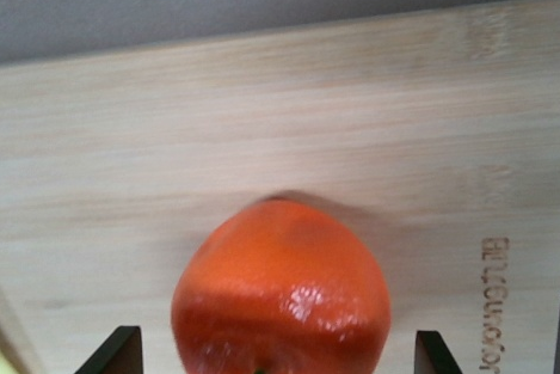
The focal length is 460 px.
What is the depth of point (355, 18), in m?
0.165
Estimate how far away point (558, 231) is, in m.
0.175
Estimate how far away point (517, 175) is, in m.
0.168
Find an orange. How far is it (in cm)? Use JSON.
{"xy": [281, 307], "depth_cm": 13.7}
